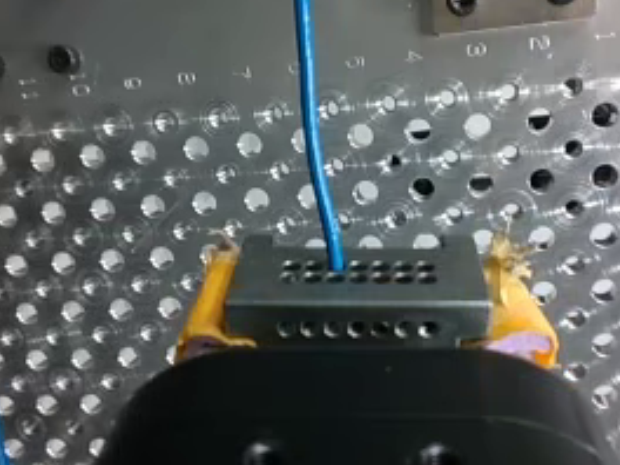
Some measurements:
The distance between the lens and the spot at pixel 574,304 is twenty-four centimetres.
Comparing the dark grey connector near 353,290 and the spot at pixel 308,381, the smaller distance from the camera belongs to the spot at pixel 308,381.
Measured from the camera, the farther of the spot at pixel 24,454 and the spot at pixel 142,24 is the spot at pixel 24,454.
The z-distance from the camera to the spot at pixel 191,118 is twenty-five centimetres.
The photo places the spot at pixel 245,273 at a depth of twelve centimetres.
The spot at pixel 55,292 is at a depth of twenty-eight centimetres.
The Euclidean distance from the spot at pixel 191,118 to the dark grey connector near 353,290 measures fifteen centimetres.
